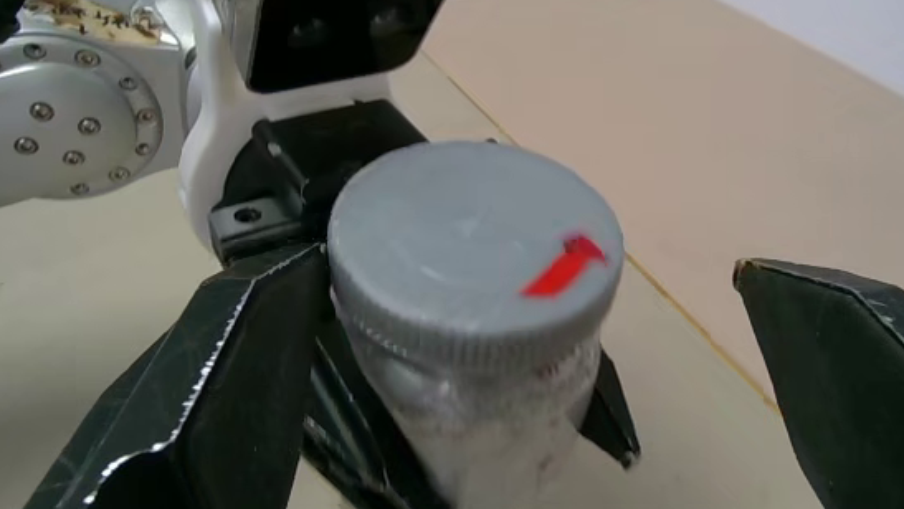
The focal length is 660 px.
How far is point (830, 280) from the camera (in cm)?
8.0
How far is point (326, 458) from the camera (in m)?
0.11
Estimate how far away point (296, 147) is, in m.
0.14
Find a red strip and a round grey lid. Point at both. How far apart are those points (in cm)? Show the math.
Red strip: at (556, 280), depth ≈ 9.4 cm
Round grey lid: at (478, 255), depth ≈ 9.7 cm
Gap in the image plane ≈ 1.2 cm
Depth gap = 9.7 - 9.4 = 0.3 cm
Total distance = √(gap in the image plane² + depth gap²) = √(1.2² + 0.3²) = 1.2 cm
